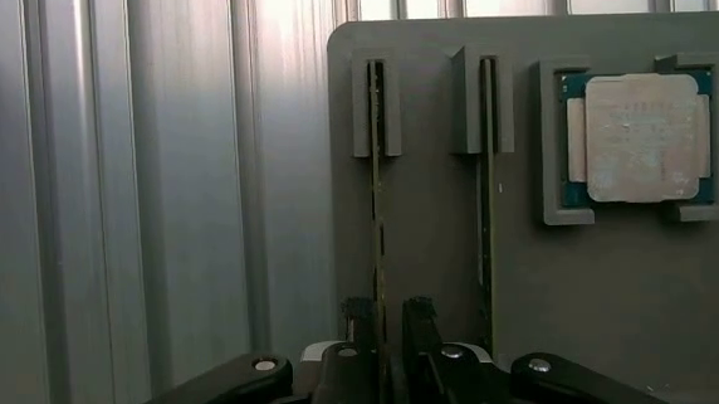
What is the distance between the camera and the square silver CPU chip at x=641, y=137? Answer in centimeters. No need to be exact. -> 17 cm.
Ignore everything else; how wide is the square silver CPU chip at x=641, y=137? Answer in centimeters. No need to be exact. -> 4 cm.
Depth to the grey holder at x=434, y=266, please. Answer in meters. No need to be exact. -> 0.18 m.
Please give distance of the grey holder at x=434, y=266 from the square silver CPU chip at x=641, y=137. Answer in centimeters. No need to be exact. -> 8 cm.
